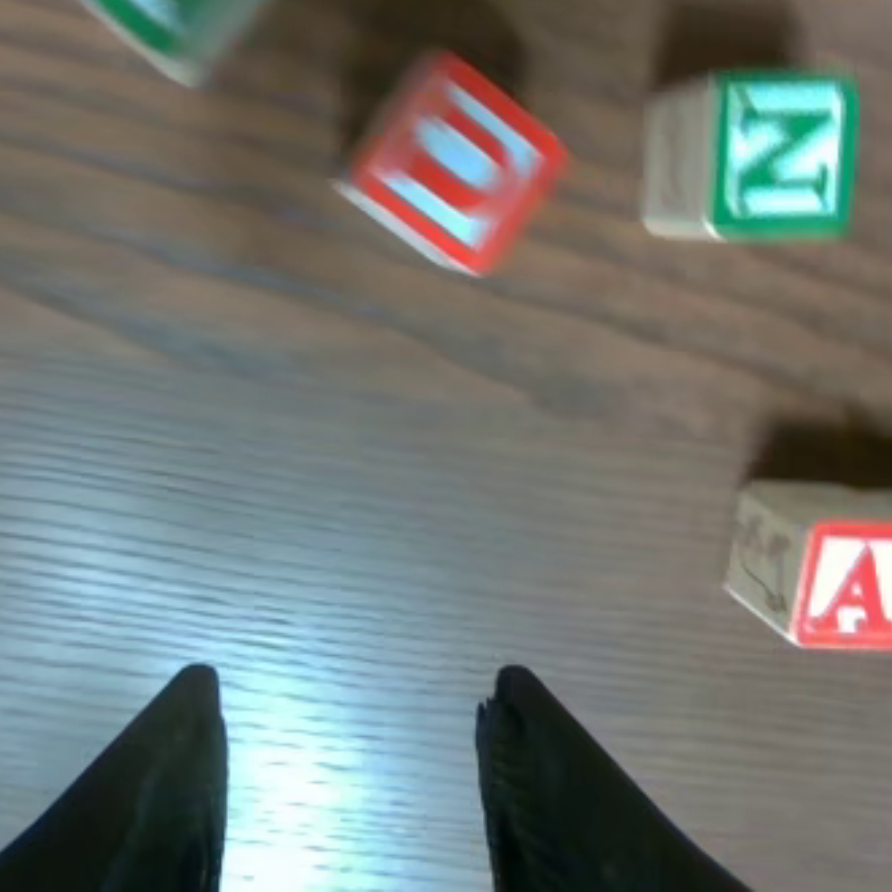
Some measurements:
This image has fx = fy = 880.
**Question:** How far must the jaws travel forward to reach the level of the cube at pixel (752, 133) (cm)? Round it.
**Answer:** about 10 centimeters

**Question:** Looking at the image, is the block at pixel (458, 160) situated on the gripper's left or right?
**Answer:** right

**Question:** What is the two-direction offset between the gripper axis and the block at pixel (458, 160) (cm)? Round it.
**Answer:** right: 2 centimeters, up: 4 centimeters

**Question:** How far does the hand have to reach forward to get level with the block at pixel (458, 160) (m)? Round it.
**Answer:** about 0.10 meters

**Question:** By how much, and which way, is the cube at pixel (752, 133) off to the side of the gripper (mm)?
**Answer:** right: 78 millimeters

